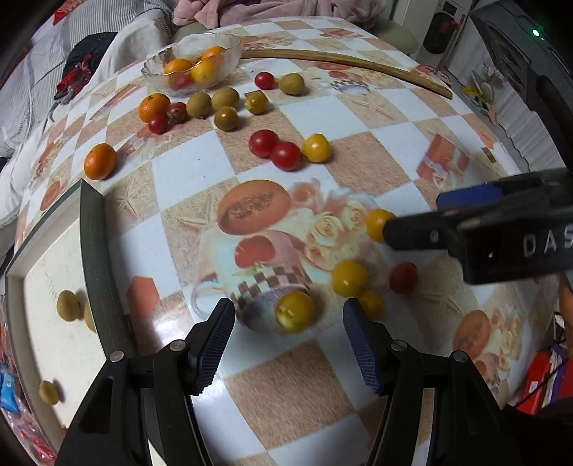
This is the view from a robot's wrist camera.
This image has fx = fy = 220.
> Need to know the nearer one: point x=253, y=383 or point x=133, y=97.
point x=253, y=383
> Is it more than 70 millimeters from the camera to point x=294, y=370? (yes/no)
yes
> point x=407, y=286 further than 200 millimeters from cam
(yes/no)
no
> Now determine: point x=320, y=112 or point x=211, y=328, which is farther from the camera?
point x=320, y=112
